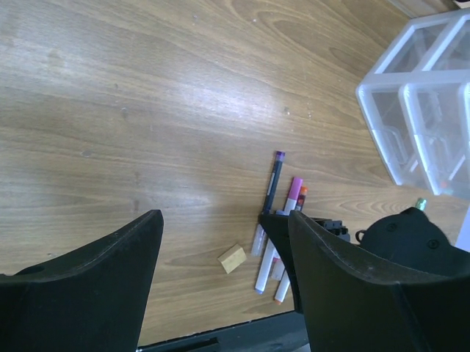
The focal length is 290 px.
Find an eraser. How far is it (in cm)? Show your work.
Location: (233, 258)
Endpoints: (222, 266), (243, 250)
Apparent size = √((243 − 222)² + (266 − 250)²) = 26 px
Actual size ≈ 3.2 cm
Distance = focal length × actual size / apparent size = 290 × 3.2 / 26 = 35.7 cm
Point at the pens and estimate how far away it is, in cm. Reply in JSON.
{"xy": [273, 184], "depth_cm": 36.5}
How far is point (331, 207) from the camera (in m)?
0.46
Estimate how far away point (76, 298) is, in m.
0.07
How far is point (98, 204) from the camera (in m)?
0.27
